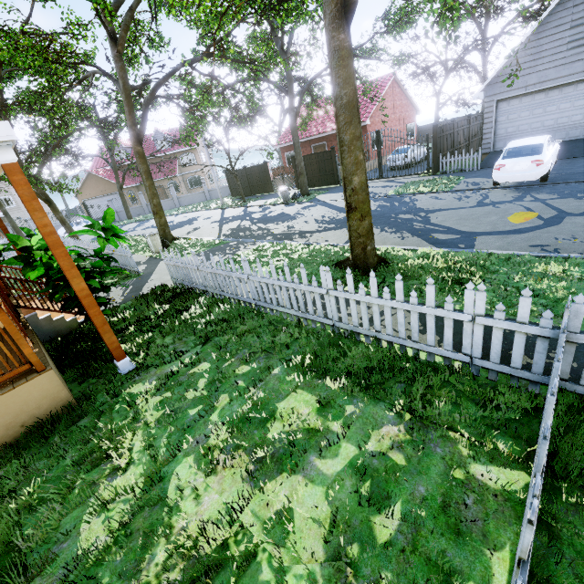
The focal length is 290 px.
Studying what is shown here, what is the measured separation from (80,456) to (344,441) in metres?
3.18

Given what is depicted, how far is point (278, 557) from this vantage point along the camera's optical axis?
2.25 m

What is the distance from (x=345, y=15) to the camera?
4.92m

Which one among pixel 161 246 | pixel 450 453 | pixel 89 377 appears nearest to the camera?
pixel 450 453

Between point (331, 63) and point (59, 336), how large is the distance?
8.28 metres

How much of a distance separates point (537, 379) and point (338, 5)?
20.3 feet

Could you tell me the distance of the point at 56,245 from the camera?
4094mm

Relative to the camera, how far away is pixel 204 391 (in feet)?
13.6

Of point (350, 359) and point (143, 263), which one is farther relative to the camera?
point (143, 263)

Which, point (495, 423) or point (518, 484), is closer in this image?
point (518, 484)

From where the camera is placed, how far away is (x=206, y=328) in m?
5.91

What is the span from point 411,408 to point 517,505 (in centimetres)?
115

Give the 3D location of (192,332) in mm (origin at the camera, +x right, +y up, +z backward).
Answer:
(-2010, -817, -5875)

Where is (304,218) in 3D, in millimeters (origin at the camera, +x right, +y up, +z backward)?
(601, 3585, -14250)

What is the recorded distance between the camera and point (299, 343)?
4.74m

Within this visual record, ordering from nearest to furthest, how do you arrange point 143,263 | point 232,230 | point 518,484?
point 518,484, point 143,263, point 232,230

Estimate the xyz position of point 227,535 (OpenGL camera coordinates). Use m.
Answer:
(-0.51, -1.94, -2.33)

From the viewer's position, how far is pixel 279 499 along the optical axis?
2.63 m

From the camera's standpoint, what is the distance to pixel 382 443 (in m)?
2.90

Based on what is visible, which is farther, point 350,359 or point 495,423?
point 350,359

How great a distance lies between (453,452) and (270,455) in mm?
1704

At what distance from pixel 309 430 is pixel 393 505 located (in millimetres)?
1108

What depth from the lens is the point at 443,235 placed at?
8.27 m
